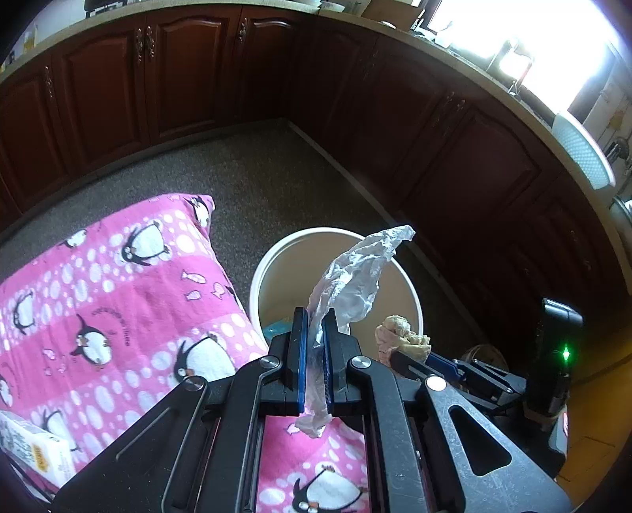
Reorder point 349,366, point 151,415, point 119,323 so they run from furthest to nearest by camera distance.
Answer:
point 119,323
point 349,366
point 151,415

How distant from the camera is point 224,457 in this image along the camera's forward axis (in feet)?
0.124

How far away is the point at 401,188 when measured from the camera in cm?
96.5

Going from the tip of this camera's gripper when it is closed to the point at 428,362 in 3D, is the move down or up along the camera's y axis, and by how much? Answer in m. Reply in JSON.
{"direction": "down", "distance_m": 0.057}

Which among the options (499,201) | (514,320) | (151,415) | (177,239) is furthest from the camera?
(514,320)

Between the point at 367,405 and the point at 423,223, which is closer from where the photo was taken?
the point at 367,405

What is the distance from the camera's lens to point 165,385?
150mm

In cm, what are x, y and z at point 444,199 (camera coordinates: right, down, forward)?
(50.7, -22.5, 82.1)

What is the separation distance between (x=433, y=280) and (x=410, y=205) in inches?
14.25

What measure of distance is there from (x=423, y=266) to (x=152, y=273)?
1.075 meters

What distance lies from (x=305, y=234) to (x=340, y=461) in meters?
0.304

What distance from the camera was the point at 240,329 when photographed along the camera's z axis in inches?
7.96

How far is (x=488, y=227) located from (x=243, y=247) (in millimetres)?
907

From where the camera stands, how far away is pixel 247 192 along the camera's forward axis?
101.1 centimetres

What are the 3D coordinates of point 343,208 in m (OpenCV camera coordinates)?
(0.139, -0.228, 1.104)

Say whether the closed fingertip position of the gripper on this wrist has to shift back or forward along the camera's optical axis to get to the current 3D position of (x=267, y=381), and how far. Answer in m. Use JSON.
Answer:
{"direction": "back", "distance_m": 0.060}

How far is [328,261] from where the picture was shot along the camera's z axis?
44.3cm

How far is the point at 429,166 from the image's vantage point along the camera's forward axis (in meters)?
0.811

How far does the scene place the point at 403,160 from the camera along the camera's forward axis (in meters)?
0.891

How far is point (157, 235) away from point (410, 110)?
0.929 meters

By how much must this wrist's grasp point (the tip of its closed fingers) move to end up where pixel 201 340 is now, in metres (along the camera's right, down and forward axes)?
(-0.092, 0.033, 0.049)

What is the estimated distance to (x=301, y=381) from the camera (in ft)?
0.235

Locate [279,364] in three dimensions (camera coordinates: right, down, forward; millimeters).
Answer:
(-11, 35, 76)

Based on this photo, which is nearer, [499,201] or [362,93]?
[499,201]

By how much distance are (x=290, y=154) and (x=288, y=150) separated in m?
0.046

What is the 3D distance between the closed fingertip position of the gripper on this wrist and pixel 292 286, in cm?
34.8

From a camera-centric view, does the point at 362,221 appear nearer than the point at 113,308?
No
